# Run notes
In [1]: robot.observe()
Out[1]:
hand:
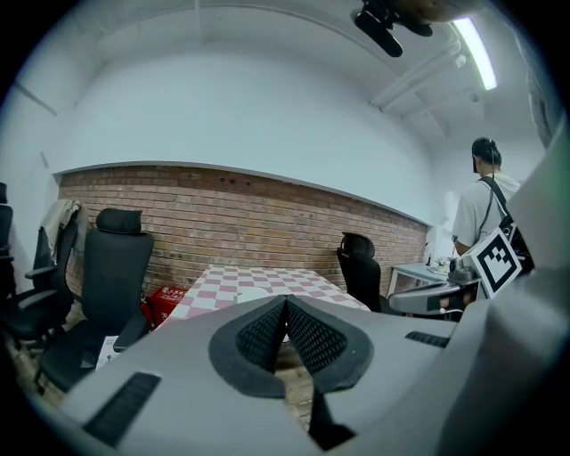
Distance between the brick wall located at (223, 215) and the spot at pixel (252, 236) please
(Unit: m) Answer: 0.261
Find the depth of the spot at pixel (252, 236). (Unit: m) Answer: 0.967
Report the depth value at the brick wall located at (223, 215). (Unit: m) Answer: 0.905
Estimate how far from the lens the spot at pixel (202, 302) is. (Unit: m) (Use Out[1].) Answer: 0.438
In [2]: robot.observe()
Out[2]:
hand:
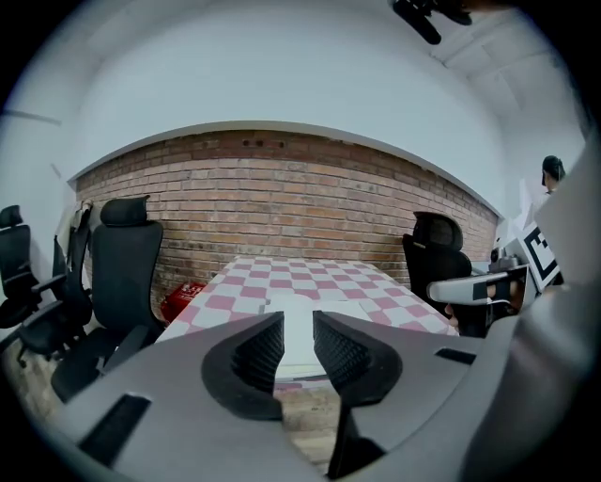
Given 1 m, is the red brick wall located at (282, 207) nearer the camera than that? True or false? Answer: True
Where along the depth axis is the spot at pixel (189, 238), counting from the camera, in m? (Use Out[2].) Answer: 0.717
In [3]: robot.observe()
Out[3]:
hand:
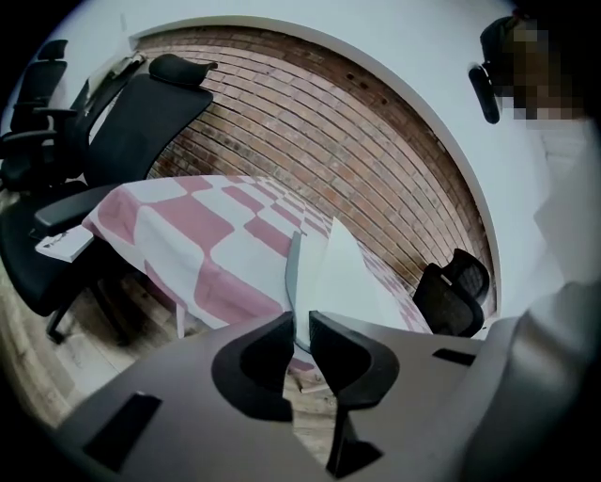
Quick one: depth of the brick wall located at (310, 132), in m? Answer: 0.536
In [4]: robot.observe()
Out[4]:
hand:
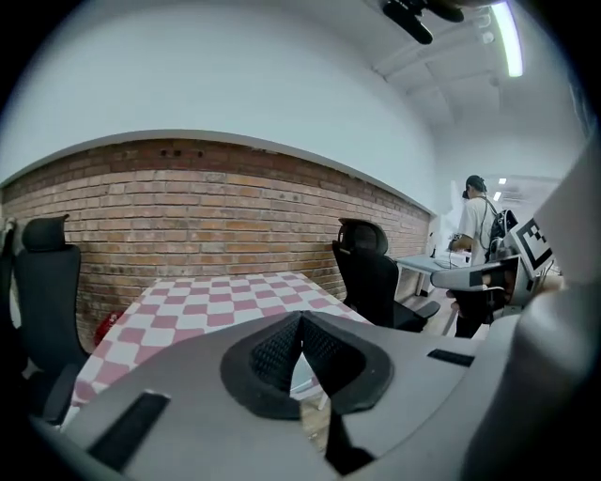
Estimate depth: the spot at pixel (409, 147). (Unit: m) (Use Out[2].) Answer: 0.602
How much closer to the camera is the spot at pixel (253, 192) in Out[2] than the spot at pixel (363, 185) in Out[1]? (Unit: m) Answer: 0.410
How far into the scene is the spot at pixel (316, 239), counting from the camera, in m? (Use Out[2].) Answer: 0.790
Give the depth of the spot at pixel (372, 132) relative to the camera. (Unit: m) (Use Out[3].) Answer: 0.505
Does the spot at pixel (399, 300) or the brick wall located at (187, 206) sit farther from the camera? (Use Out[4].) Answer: spot at pixel (399, 300)
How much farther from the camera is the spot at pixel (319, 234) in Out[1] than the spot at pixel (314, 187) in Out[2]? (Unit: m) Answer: 0.396
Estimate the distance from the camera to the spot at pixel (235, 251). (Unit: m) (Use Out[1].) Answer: 0.934
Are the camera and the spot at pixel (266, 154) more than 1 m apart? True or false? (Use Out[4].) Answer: False
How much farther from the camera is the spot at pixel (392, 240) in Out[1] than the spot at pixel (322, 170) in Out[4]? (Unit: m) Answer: 0.591
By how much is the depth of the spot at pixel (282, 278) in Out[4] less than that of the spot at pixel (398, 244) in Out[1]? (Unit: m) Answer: 0.767
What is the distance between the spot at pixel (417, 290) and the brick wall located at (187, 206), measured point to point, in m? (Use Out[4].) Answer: 3.209
